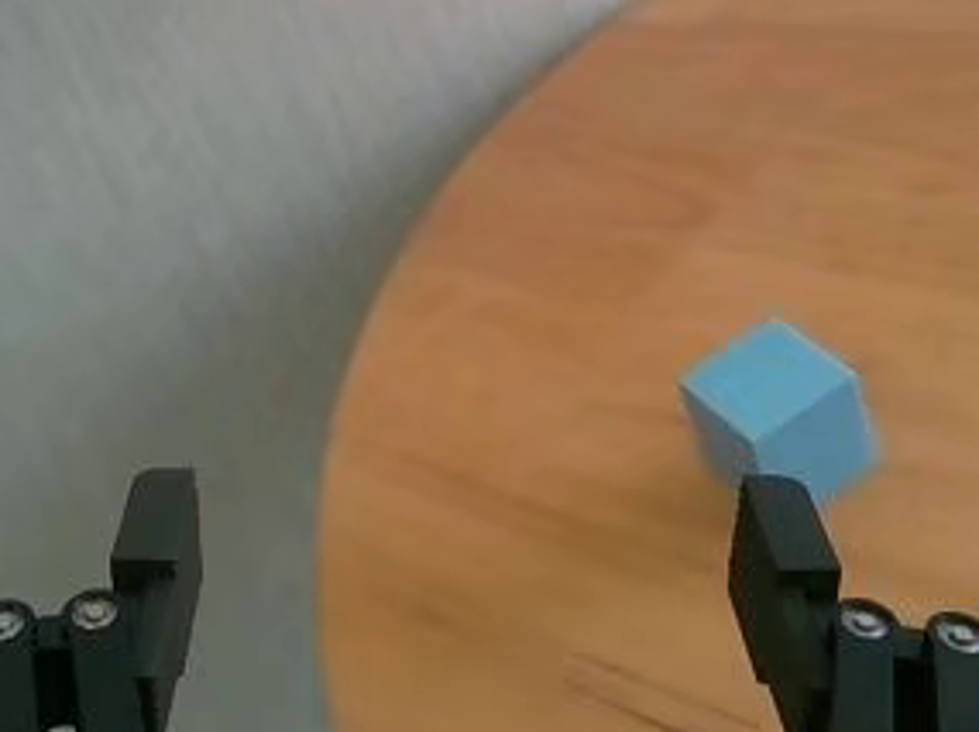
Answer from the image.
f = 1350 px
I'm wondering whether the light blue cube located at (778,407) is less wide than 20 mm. no
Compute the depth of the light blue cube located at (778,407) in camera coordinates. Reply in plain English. From the lens, the light blue cube located at (778,407) is about 305 mm away.
